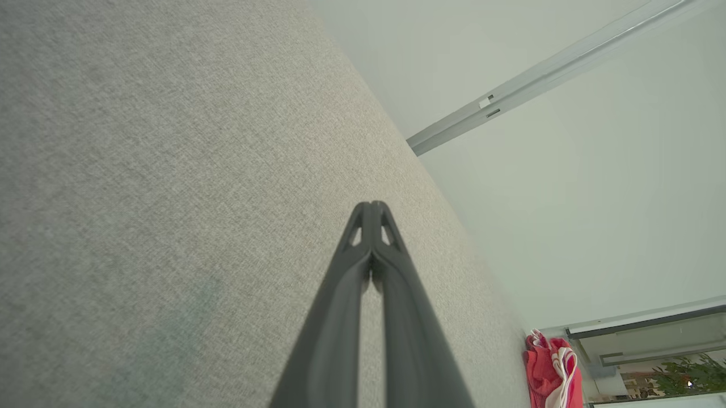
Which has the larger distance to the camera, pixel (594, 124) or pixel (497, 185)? pixel (497, 185)
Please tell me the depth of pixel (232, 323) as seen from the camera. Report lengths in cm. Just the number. 13.9
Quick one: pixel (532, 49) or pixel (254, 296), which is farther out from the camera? pixel (532, 49)
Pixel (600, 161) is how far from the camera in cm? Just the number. 72.0
